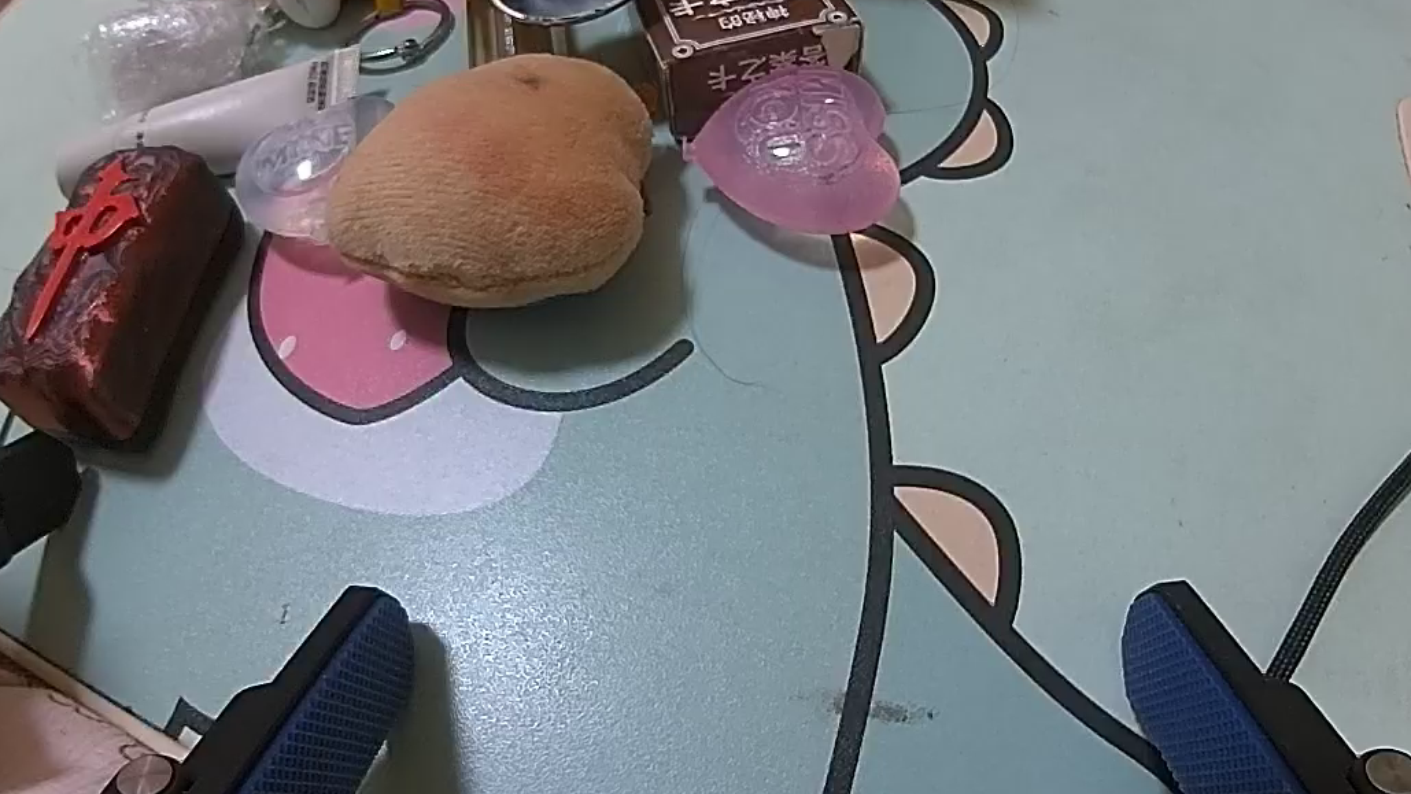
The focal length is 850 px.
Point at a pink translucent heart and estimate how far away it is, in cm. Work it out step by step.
Location: (794, 150)
Opposite edges: (707, 174), (878, 138)
Size in pixels = √((878 - 707)² + (174 - 138)²) = 175 px
True size ≈ 3.0 cm
Distance from the camera = focal length × true size / size in pixels = 850 × 3.0 / 175 = 14.6 cm
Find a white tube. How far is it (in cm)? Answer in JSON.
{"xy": [222, 119], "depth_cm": 15.5}
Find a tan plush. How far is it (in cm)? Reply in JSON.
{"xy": [497, 187], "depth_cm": 11.8}
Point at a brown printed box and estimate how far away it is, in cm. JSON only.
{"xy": [734, 8], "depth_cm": 15.5}
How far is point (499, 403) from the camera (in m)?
0.132
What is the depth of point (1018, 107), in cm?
17.0
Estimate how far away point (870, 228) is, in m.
0.151
